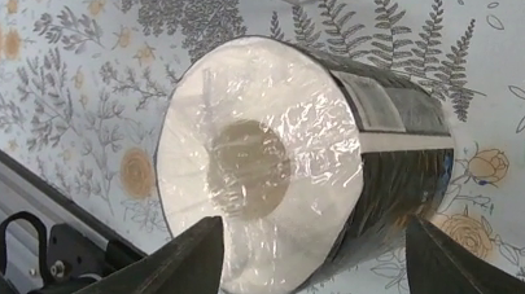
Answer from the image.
Q1. Quick sanity check: is the black-wrapped paper towel roll located at 315,152 closer than 5 centimeters to the end effector tips?
1: Yes 2: No
A1. 1

